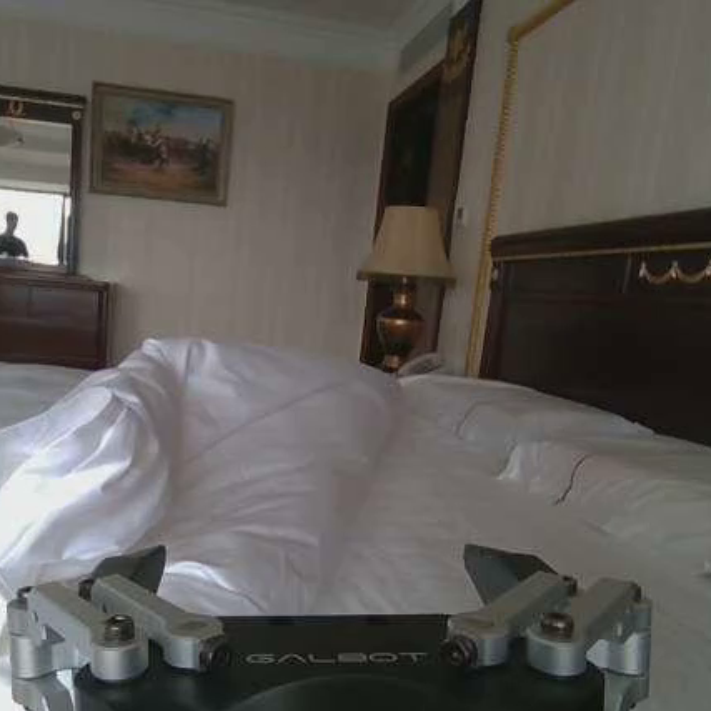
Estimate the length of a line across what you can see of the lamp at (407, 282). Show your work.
Real size ≈ 57.5 cm
Opposite edges: (388, 206), (420, 334)
Size in the image = √((420 − 388)² + (334 − 206)²) = 132 px
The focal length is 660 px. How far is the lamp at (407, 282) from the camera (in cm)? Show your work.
Distance from the camera = focal length × real size ÷ size in the image = 660 × 57.5 ÷ 132 = 287.5 cm
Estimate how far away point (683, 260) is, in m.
1.561
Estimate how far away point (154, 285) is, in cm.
399.3
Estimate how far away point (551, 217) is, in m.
2.201
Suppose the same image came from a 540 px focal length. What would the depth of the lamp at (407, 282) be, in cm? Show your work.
Distance from the camera = focal length × real size ÷ size in the image = 540 × 57.5 ÷ 132 = 235.2 cm
